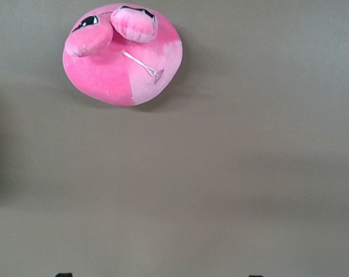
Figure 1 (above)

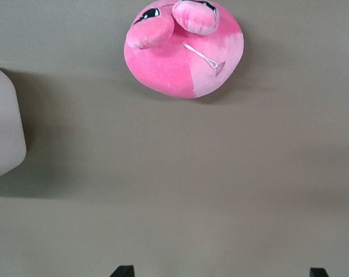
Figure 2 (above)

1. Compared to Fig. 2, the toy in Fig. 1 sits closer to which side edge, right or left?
left
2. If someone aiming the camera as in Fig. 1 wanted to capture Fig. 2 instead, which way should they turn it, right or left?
left
